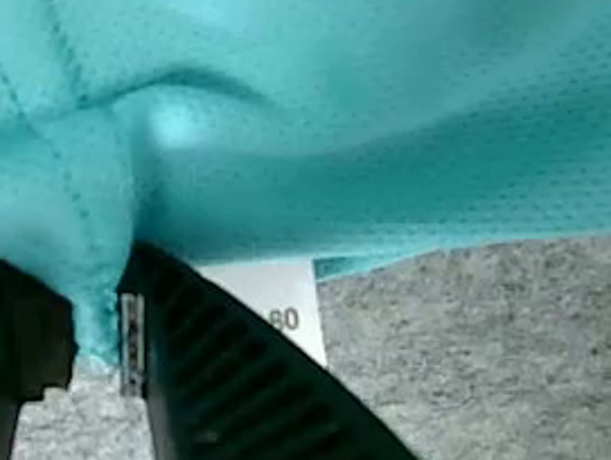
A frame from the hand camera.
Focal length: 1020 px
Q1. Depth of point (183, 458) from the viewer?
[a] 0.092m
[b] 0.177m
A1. [a]

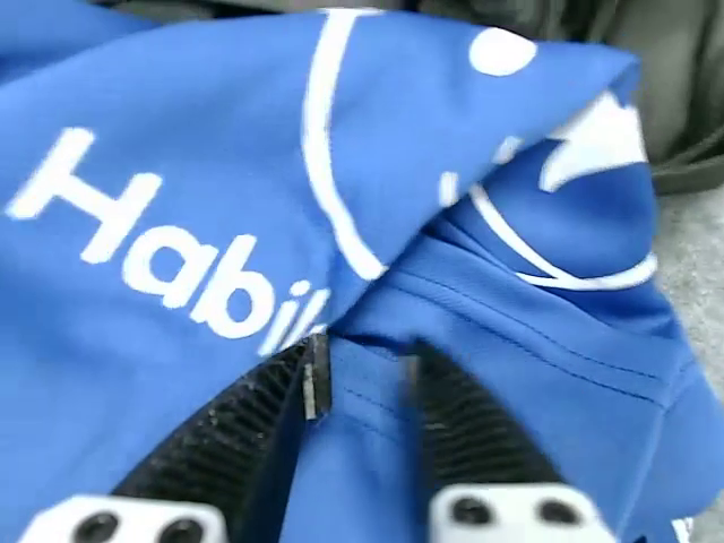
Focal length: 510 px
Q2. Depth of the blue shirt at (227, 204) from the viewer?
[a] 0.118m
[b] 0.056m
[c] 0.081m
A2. [a]

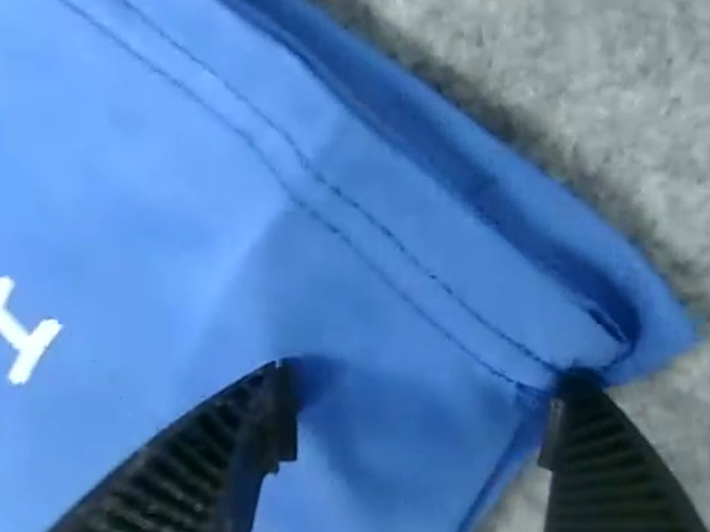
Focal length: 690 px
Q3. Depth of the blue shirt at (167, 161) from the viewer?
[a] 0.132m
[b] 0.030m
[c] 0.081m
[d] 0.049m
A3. [a]

